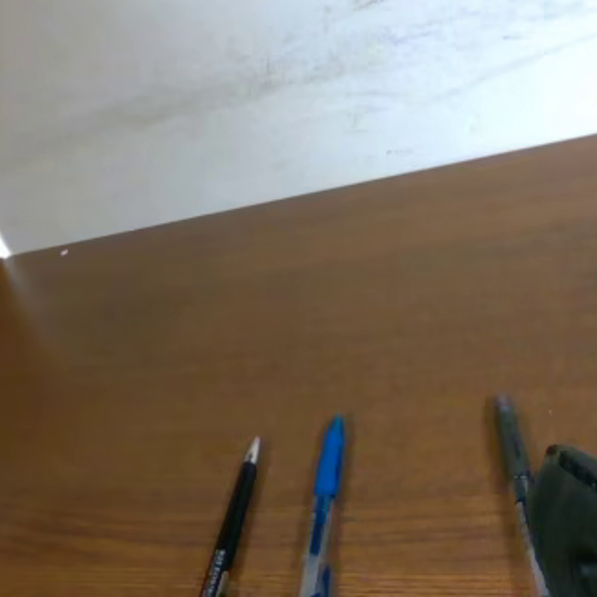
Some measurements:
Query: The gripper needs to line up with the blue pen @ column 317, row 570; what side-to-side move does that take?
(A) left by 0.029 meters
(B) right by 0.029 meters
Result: B
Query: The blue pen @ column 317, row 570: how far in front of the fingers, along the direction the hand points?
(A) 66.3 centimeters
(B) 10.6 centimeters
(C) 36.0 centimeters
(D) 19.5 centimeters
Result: B
